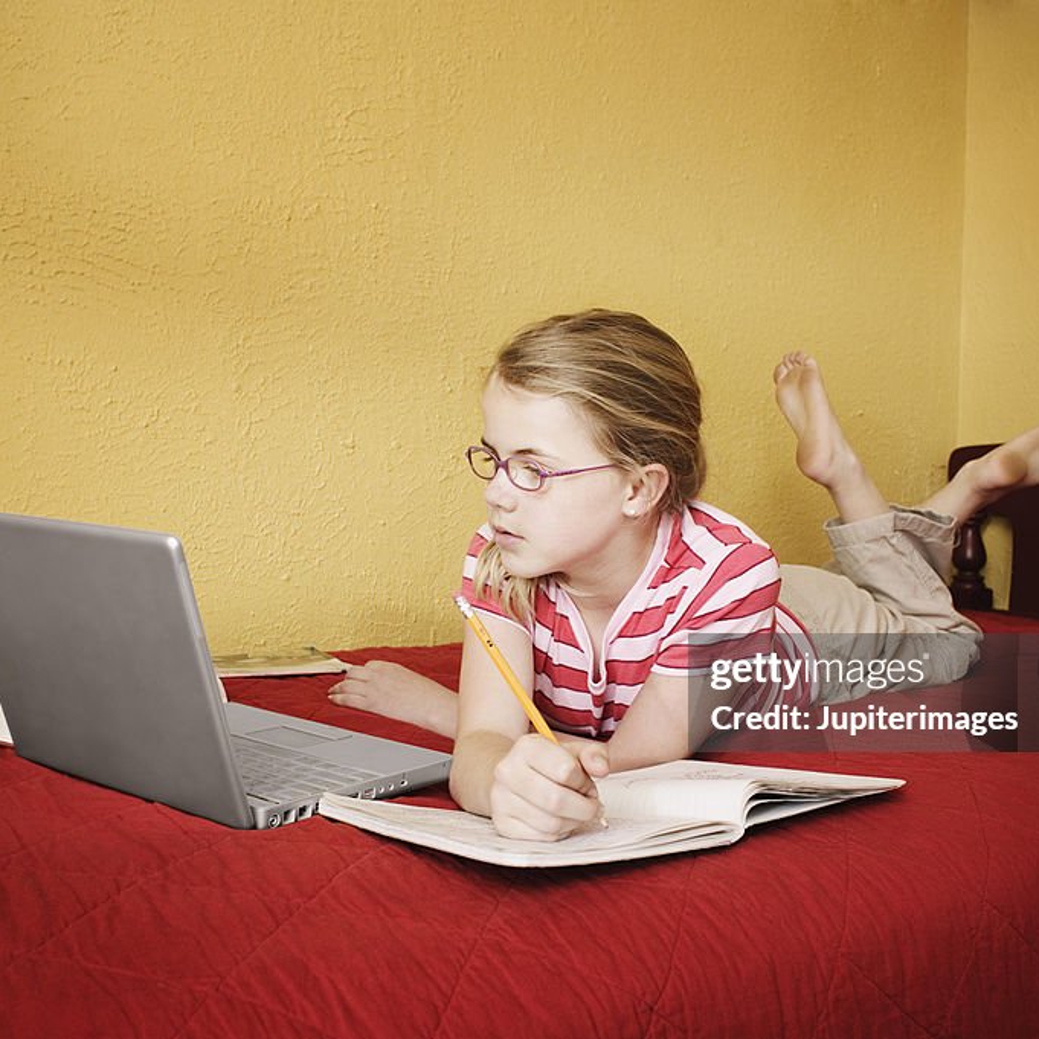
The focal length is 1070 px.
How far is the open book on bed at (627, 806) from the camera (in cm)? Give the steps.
Edge pixels: (365, 832), (903, 780)
True size ≈ 36.3 cm
Apparent size = √((903 - 365)² + (832 - 780)²) = 541 px
Depth = focal length · true size / apparent size = 1070 · 36.3 / 541 = 71.8 cm
